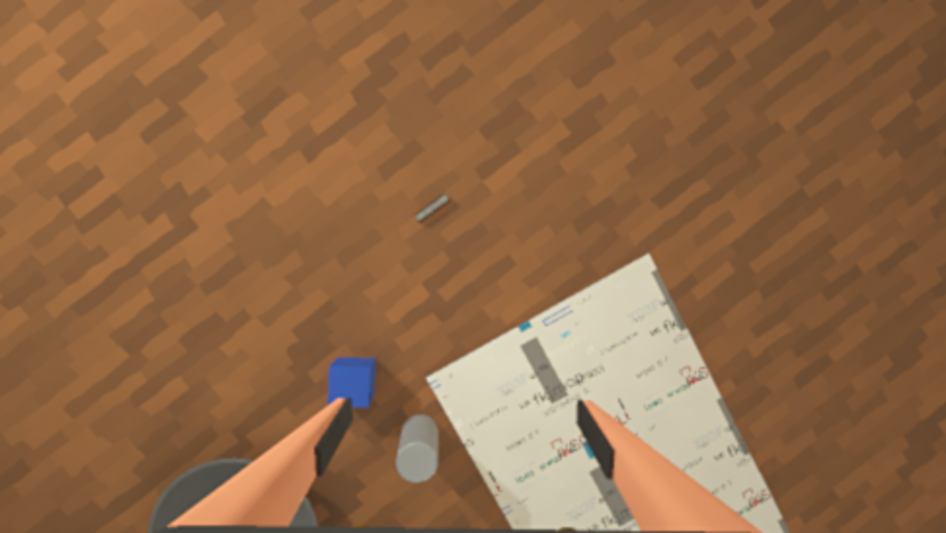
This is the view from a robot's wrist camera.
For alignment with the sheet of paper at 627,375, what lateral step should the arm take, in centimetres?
Right by 13.7 cm
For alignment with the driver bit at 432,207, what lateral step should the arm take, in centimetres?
Left by 2.6 cm
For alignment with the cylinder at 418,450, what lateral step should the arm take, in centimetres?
Left by 3.2 cm
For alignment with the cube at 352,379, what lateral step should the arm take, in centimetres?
Left by 8.3 cm
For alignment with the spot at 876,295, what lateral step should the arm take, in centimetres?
Right by 35.3 cm
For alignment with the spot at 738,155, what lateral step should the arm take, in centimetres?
Right by 22.5 cm
